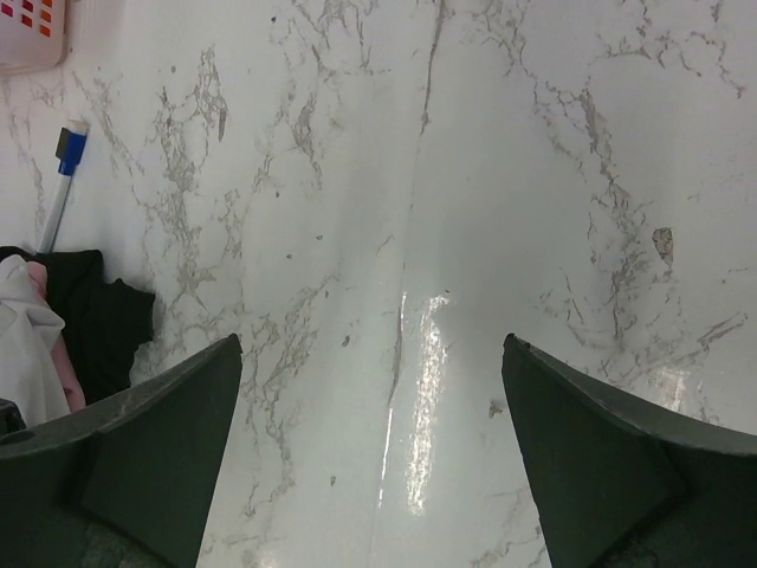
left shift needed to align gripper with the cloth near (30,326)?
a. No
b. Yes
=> b.
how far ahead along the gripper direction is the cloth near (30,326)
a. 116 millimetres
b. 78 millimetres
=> b.
